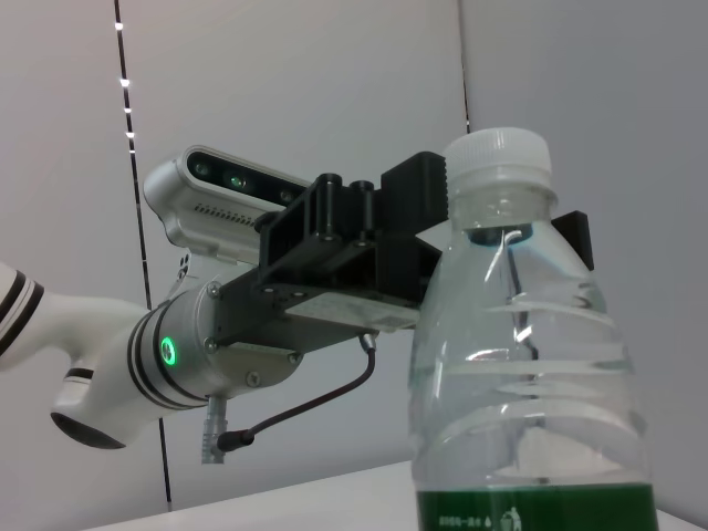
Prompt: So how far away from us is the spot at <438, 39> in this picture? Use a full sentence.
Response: From where the picture was taken, the spot at <438, 39> is about 84.7 cm away.

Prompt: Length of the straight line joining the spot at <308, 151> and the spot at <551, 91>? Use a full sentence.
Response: The distance of the spot at <308, 151> from the spot at <551, 91> is about 27.7 cm.

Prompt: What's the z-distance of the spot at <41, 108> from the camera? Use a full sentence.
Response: Seen from the camera, the spot at <41, 108> lies at a depth of 68.2 cm.

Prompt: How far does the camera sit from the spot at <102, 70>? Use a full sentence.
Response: In camera coordinates, the spot at <102, 70> has a depth of 70.2 cm.

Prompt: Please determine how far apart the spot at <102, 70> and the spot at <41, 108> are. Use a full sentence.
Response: The estimated distance from the spot at <41, 108> to the spot at <102, 70> is 7.3 cm.

